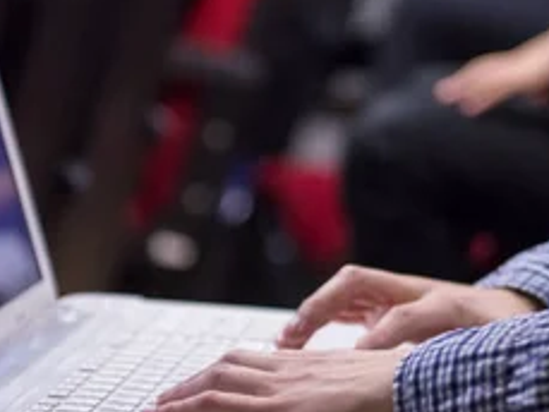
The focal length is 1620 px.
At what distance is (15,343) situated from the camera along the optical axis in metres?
1.11

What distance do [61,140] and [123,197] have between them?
0.46m

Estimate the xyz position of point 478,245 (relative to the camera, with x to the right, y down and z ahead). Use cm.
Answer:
(25, 5, 198)

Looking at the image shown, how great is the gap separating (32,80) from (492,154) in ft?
2.06

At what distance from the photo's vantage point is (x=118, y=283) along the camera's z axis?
8.56 feet

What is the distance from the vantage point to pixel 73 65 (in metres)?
1.66

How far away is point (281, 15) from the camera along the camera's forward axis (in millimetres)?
2796

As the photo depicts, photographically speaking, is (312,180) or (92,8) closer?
(92,8)

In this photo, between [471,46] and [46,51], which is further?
[471,46]

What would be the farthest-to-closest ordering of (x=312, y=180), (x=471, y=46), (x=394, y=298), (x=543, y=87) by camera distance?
(x=312, y=180) → (x=471, y=46) → (x=543, y=87) → (x=394, y=298)

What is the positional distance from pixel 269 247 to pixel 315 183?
0.77ft

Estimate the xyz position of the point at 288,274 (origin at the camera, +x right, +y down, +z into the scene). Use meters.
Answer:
(0.03, 0.13, 3.08)

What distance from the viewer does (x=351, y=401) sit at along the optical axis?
85 centimetres

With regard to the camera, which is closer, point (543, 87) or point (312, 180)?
point (543, 87)

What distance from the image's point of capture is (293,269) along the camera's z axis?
3.12 meters

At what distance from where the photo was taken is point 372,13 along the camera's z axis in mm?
4670

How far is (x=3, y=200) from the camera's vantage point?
1171mm

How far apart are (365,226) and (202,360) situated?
105cm

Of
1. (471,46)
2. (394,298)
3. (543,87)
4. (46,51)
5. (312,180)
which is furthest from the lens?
(312,180)

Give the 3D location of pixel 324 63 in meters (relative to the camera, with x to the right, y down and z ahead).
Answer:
(0.10, -0.29, 3.23)

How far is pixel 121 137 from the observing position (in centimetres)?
212

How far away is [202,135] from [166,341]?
5.26ft

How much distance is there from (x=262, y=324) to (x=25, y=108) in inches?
19.3
